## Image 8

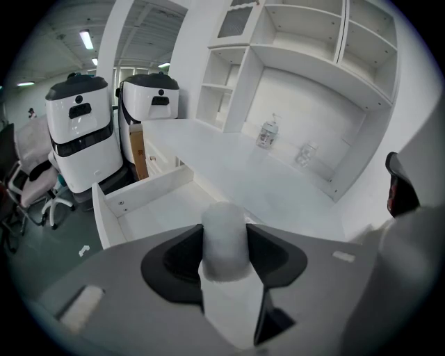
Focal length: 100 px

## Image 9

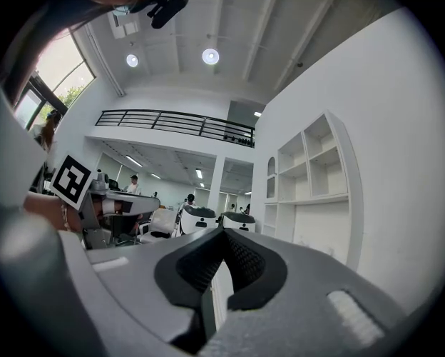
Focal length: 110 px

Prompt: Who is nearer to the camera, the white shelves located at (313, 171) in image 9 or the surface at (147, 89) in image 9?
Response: the white shelves located at (313, 171) in image 9

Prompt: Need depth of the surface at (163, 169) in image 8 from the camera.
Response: 16.1 in

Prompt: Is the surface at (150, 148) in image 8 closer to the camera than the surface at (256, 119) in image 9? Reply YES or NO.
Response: YES

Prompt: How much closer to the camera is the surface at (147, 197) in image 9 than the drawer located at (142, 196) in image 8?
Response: 3.3 in

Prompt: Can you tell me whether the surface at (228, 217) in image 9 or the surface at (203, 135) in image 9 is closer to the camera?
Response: the surface at (228, 217) in image 9

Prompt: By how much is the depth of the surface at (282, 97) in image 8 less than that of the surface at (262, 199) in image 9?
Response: 50.6 in

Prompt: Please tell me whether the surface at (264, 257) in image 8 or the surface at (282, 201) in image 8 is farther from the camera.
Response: the surface at (282, 201) in image 8

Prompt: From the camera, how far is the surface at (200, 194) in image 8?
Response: 14.1 in

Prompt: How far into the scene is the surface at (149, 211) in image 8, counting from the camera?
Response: 9.9 in

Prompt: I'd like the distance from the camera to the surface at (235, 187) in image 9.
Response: 229.3 in

